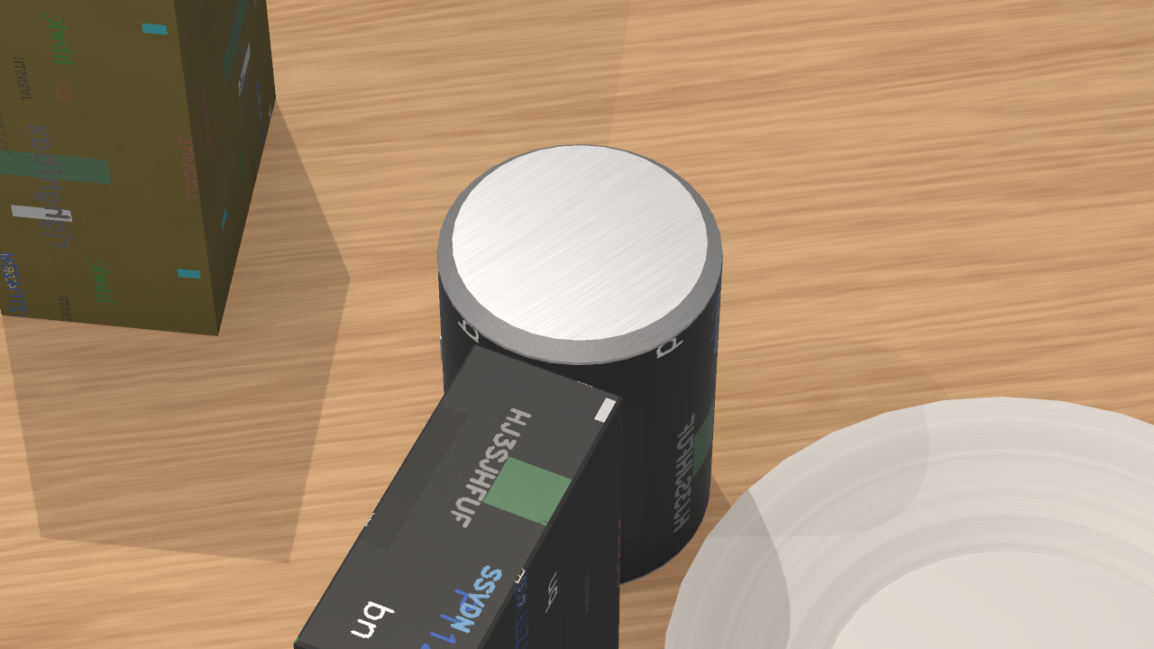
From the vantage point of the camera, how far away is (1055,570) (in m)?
0.931

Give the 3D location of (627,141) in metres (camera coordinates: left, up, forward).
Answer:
(-0.016, 0.056, 1.036)

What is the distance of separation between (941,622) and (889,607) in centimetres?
1.5

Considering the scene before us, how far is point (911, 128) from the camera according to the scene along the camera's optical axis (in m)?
1.040

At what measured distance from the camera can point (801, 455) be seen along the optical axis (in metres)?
0.936

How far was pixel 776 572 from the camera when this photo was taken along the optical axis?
91.9 cm

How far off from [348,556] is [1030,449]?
0.293 m

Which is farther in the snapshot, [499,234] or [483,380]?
[499,234]

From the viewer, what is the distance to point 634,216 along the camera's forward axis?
2.862ft

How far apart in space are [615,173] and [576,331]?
0.177ft

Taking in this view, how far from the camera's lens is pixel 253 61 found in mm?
1002

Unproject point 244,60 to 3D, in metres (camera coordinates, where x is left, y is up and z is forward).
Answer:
(0.098, 0.078, 0.987)

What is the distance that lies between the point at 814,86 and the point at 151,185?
0.227m

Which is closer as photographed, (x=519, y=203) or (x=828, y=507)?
(x=519, y=203)

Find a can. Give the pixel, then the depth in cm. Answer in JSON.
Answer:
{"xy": [599, 312], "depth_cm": 85.2}

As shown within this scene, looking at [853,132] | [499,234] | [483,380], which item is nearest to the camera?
[483,380]

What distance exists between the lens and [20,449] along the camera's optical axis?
0.962 meters

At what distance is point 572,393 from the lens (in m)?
0.737
